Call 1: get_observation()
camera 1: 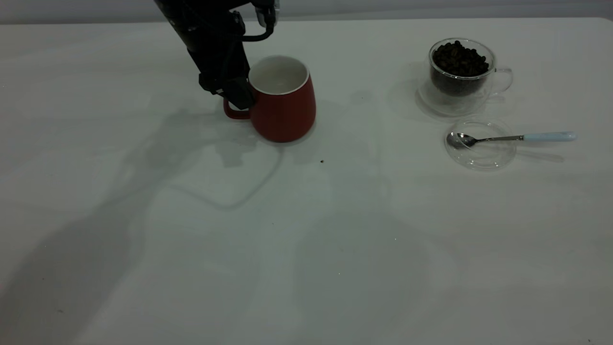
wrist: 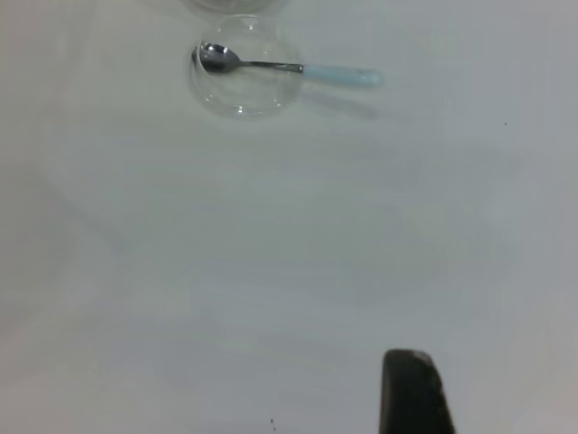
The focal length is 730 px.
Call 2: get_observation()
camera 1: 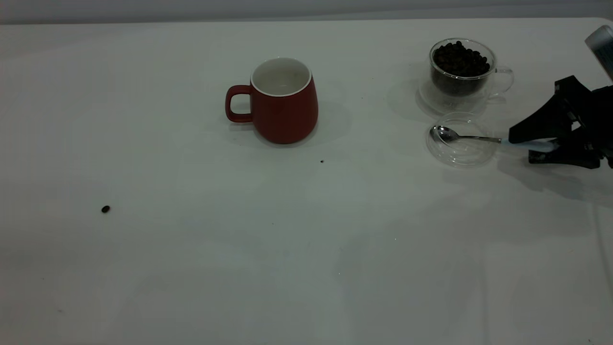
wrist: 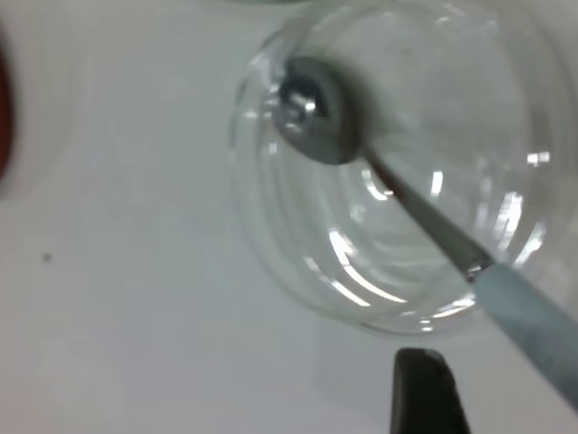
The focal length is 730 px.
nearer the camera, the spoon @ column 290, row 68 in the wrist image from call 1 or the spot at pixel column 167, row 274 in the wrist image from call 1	the spot at pixel column 167, row 274 in the wrist image from call 1
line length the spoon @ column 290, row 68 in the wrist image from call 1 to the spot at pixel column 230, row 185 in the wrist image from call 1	11 centimeters
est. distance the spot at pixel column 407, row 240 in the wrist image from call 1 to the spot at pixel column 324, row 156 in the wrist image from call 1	9 centimeters
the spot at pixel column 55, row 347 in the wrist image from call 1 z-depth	46 centimeters
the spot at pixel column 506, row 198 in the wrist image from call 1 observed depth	53 centimeters
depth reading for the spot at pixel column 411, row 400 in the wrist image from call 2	11 centimeters
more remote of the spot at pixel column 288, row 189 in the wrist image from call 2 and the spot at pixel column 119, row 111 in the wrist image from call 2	the spot at pixel column 119, row 111 in the wrist image from call 2
